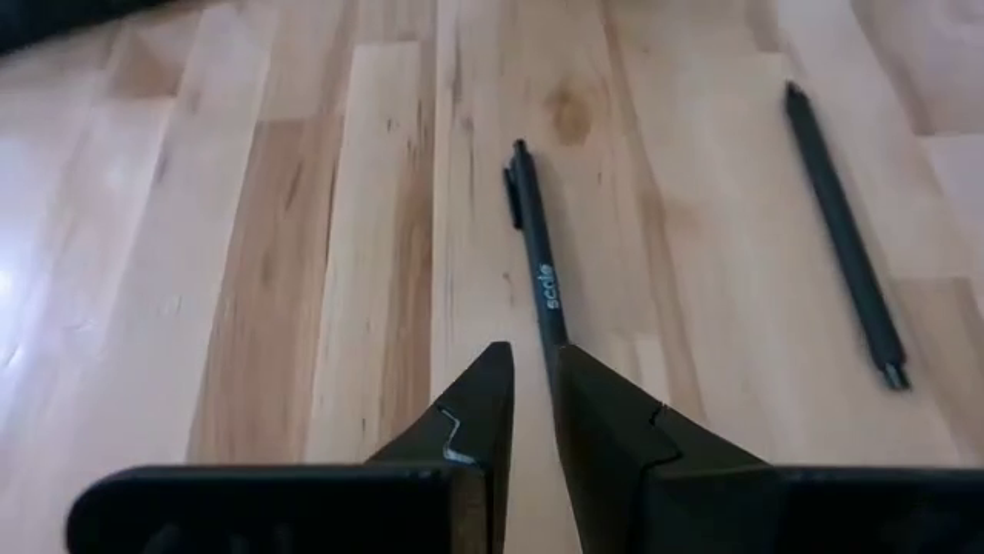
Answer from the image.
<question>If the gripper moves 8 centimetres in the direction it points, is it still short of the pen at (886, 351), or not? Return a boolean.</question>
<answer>False</answer>
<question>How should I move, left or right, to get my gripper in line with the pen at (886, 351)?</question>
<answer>Right for the pen at (886, 351).</answer>
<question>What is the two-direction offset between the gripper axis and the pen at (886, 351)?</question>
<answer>It's 13.1 centimetres right and 3.0 centimetres down.</answer>
